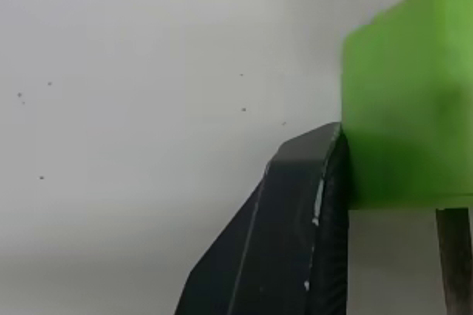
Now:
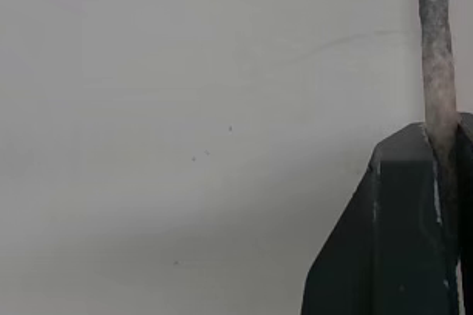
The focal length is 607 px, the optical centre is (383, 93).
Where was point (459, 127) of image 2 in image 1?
on the gripper
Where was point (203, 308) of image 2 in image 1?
out of view
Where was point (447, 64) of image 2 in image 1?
moved
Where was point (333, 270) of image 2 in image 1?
on the gripper
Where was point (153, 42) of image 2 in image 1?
out of view
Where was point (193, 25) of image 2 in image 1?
out of view
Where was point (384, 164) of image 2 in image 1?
on the gripper
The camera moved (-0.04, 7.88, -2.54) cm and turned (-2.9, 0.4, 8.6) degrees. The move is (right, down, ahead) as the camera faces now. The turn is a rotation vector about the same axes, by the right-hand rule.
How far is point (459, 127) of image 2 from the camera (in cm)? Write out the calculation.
Same point in image 1: it moves with the camera, so can't triangulate
Estimated depth ≈ 9.3 cm
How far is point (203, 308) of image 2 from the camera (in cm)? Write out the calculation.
Same point in image 1: out of view, so can't triangulate
Estimated depth ≈ 10.6 cm
